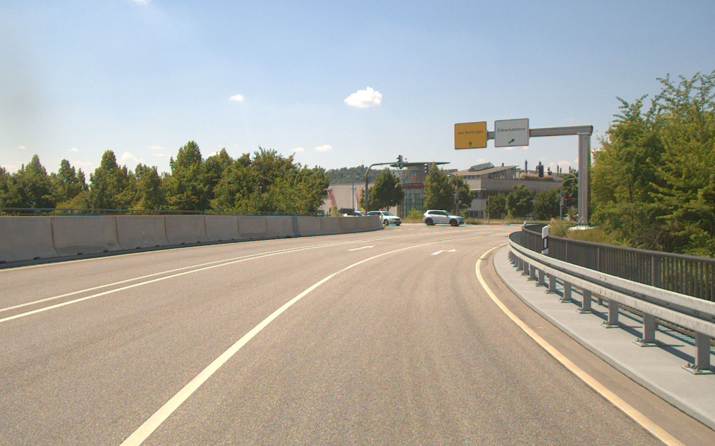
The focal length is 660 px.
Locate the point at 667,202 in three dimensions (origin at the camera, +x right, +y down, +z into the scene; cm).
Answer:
(1637, -104, 3486)

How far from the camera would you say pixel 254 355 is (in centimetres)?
727

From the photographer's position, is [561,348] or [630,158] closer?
[561,348]

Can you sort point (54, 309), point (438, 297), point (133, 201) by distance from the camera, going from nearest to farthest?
point (54, 309) < point (438, 297) < point (133, 201)

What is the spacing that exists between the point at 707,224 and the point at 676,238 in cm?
174

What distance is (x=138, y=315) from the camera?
32.3 ft

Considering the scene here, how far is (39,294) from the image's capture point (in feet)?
39.2

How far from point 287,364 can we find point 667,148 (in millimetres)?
31609

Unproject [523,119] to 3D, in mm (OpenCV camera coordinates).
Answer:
(12771, -7608, 50583)

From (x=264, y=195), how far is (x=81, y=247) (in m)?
36.7

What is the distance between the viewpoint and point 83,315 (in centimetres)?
972

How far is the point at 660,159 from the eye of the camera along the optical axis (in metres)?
36.0

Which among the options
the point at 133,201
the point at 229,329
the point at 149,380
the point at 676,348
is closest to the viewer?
the point at 149,380

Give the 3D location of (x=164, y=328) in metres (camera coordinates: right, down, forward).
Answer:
(-2.61, 1.36, 8.91)

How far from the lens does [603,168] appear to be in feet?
145

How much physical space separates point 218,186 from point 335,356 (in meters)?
60.7

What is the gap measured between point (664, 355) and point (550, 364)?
1.24m

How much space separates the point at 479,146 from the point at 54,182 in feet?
176

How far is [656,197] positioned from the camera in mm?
34697

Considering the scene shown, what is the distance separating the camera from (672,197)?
3390cm

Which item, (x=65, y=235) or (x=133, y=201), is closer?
(x=65, y=235)

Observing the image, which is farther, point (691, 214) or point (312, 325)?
point (691, 214)

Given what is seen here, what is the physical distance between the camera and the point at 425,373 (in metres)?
6.73
